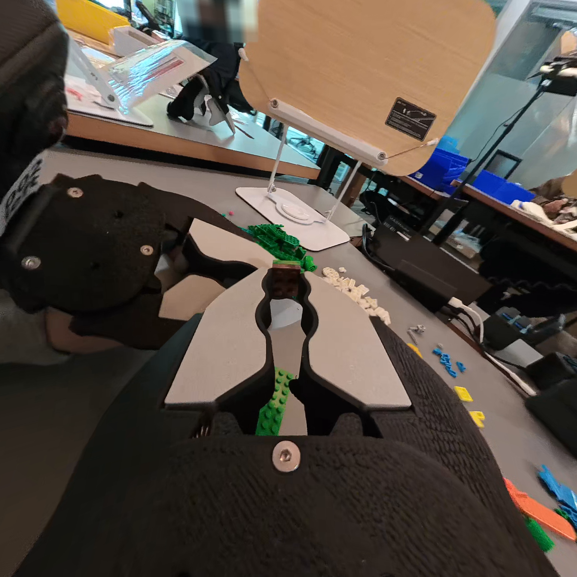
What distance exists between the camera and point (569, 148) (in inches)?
97.82

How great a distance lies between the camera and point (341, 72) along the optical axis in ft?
1.227

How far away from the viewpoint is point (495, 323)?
0.395m

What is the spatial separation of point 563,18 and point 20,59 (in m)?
4.484

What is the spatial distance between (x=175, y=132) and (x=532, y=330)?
2.341ft

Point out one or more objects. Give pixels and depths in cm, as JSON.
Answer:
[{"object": "tabletop", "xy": [406, 312], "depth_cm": 39.0}, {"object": "brown brick", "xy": [285, 285], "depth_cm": 14.4}, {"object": "green plate", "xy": [286, 263], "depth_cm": 13.8}]

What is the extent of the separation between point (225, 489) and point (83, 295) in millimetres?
103

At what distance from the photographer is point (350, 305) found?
0.100 m

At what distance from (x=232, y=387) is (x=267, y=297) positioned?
0.044 meters

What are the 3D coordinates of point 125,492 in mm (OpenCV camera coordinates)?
(-30, 38, 45)

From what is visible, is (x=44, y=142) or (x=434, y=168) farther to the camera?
(x=434, y=168)

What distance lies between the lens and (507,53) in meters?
2.723

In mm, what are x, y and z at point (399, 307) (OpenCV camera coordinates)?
(181, 32, 394)

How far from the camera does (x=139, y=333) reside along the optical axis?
4.41 inches

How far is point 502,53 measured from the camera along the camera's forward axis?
2.739 m

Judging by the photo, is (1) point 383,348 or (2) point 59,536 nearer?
(2) point 59,536

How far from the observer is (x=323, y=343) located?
8.2 centimetres

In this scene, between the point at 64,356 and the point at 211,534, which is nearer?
the point at 211,534
